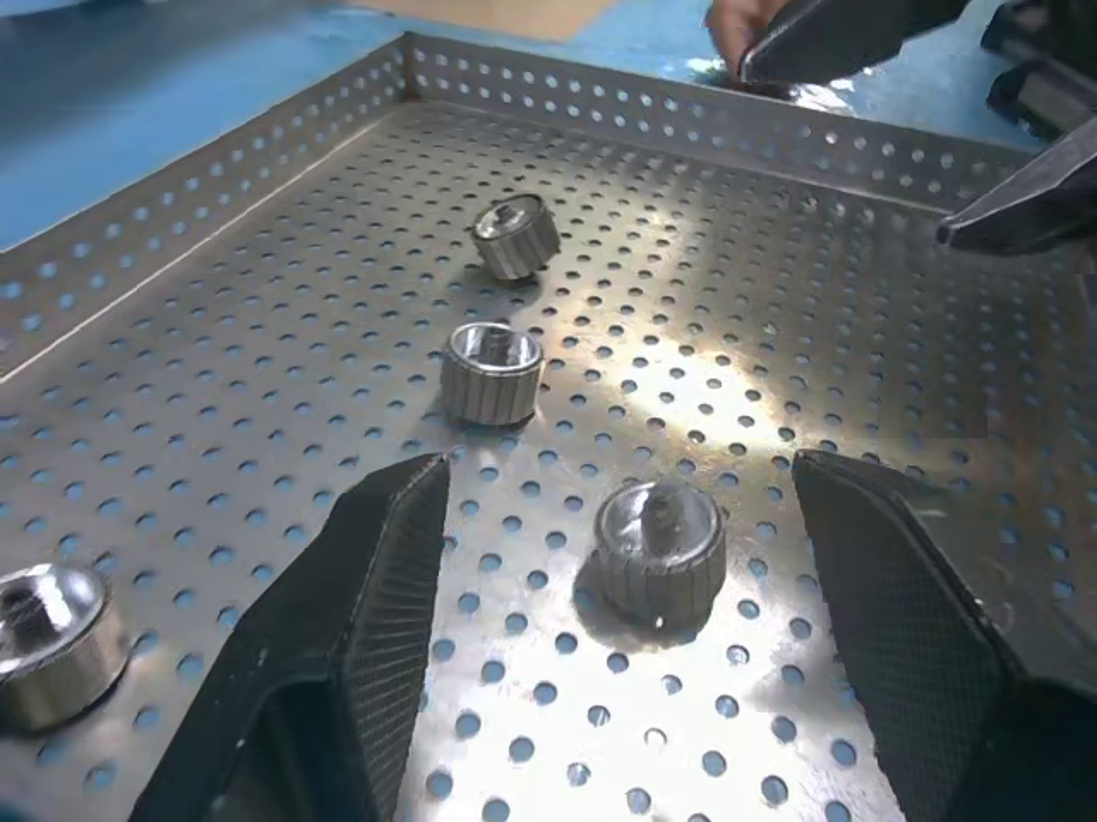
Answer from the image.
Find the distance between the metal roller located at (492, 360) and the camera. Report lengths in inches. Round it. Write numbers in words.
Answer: Nine inches.
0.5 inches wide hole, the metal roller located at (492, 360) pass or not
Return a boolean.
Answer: False
